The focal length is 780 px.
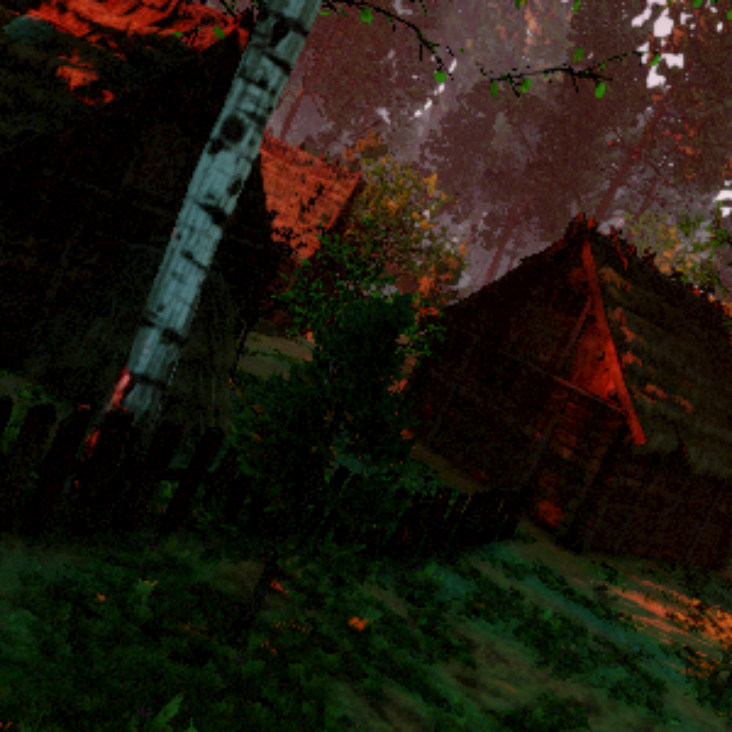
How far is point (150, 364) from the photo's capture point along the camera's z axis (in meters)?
8.97

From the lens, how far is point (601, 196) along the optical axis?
71.3 metres

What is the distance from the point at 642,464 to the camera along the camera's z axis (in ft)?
65.2

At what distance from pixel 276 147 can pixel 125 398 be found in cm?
3235

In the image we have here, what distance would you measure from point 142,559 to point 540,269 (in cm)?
1692

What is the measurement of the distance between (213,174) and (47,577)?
4453 millimetres

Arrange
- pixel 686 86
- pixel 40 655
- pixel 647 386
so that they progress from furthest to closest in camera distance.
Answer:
pixel 686 86, pixel 647 386, pixel 40 655

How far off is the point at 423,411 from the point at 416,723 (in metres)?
16.9

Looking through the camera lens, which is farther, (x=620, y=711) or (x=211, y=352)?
(x=211, y=352)

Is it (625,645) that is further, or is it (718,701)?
(625,645)

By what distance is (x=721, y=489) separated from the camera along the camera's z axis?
22.4 metres

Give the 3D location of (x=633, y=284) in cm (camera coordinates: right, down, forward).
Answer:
(778, -234, 2196)

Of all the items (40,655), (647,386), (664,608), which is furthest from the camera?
(647,386)

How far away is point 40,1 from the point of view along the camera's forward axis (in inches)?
655

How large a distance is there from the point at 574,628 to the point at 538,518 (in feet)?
21.7

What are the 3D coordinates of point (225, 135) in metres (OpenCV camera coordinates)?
(-1.50, -2.52, 8.77)

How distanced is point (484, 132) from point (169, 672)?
75.3 meters

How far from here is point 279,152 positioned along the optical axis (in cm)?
3925

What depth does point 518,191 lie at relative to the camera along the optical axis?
6987 centimetres

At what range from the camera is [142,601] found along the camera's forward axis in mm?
7386

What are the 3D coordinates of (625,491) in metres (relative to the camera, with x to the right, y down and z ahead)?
(6.87, 3.31, 19.88)

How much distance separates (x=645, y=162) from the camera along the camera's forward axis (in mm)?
67064

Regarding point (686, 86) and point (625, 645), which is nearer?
point (625, 645)
